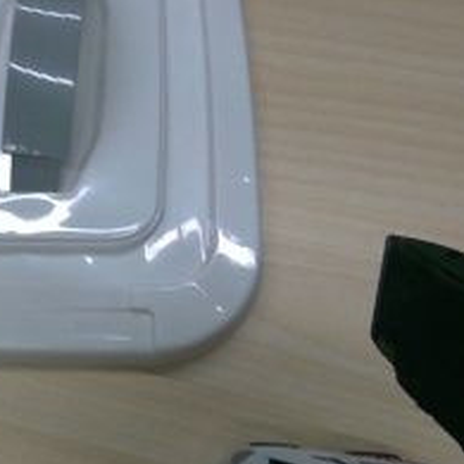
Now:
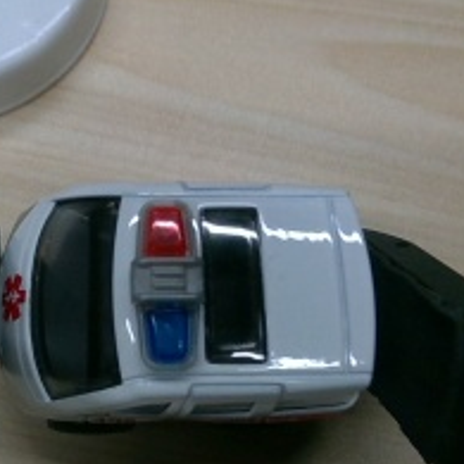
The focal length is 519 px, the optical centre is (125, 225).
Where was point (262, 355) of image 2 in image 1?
out of view
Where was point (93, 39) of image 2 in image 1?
[254, 302]
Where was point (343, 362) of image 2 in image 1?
out of view
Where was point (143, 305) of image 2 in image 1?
out of view
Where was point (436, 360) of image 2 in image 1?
on the gripper
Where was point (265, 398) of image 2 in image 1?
out of view
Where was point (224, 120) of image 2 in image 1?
[352, 370]
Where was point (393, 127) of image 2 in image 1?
out of view
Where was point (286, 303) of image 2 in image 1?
out of view
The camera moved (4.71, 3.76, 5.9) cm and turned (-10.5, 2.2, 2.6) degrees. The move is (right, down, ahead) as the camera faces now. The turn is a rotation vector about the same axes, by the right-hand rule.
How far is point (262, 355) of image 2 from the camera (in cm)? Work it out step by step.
Match in image 1: out of view, so can't triangulate
Estimated depth ≈ 7.0 cm
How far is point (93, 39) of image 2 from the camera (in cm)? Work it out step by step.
Match in image 1: (254, 302)
Lens distortion: small
Corrected for the turn = (254, 302) rotated by (10.5, -2.2, -2.6) degrees = (233, 201)
Shift in y = 201 - 39 = 162 px
Pixels from centre = 201 - 225 = -24 px
Depth = (focal length × move down - pixels from centre × move ahead) / shift = (519 × 3.76 - (-24) × 5.9) / 162 = (1951.44 - (-141.6)) / 162 = 2093.04 / 162 = 12.9 cm
